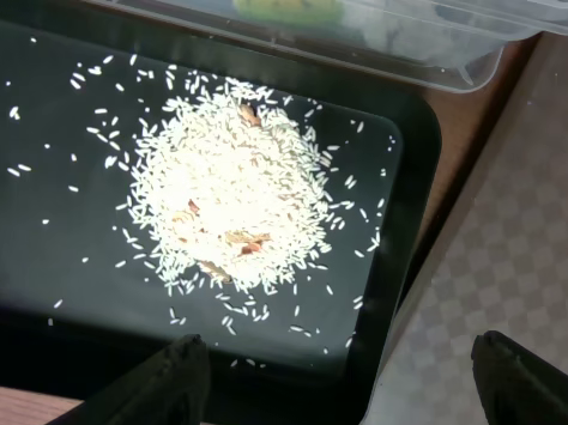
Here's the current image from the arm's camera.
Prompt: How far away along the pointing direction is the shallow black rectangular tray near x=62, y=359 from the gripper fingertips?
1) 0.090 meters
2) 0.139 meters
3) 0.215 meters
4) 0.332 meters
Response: 1

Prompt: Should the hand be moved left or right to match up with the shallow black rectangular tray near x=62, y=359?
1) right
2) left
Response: 2

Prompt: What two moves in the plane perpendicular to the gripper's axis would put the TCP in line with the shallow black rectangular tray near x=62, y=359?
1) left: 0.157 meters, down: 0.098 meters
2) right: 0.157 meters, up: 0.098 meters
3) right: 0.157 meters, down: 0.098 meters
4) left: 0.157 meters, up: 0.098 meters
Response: 1

